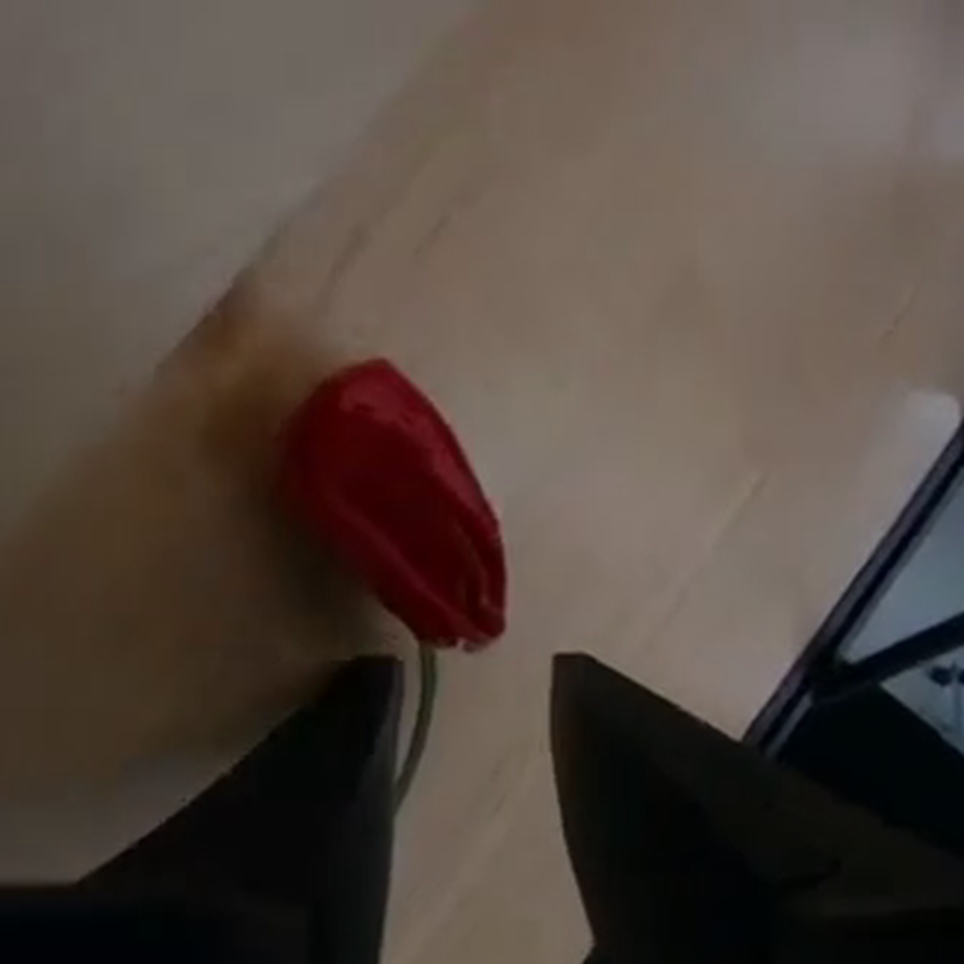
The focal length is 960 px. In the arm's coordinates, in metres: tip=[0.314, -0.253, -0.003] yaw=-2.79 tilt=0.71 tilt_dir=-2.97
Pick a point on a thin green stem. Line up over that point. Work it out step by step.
Thin green stem: pixel (423, 700)
Spot straight below the gripper: (463, 702)
Gap right in the picture ≈ -0.006 m
Gap up in the picture ≈ 0.003 m
Picture right, in the arm's axes = (cos(yaw), sin(yaw)) = (cos(-2.79), sin(-2.79)) = (-0.939, -0.344)
Picture up, in the arm's axes = (-sin(yaw), cos(yaw)) = (0.344, -0.939)
Move = gap right × picture right + gap up × picture up = -0.006 × (-0.939, -0.344) + 0.003 × (0.344, -0.939) = (0.007, -0.001) m
Goal = tip + move = (0.314, -0.253) + (0.007, -0.001) = (0.321, -0.254) m
Distance to move = √(0.007² + (-0.001)²) = 0.007 m
Lined up before moving (within 0.02 m)? 0.007 < 0.02, so yes
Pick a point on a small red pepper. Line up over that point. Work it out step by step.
Small red pepper: pixel (396, 508)
Spot straight below the gripper: (463, 702)
Gap right in the picture ≈ -0.015 m
Gap up in the picture ≈ 0.031 m
Picture right, in the arm's axes = (cos(yaw), sin(yaw)) = (cos(-2.79), sin(-2.79)) = (-0.939, -0.344)
Picture up, in the arm's axes = (-sin(yaw), cos(yaw)) = (0.344, -0.939)
Move = gap right × picture right + gap up × picture up = -0.015 × (-0.939, -0.344) + 0.031 × (0.344, -0.939) = (0.025, -0.024) m
Goal = tip + move = (0.314, -0.253) + (0.025, -0.024) = (0.339, -0.277) m
Distance to move = √(0.025² + (-0.024)²) = 0.035 m
Lined up before moving (within 0.02 m)? 0.035 ≥ 0.02, so no
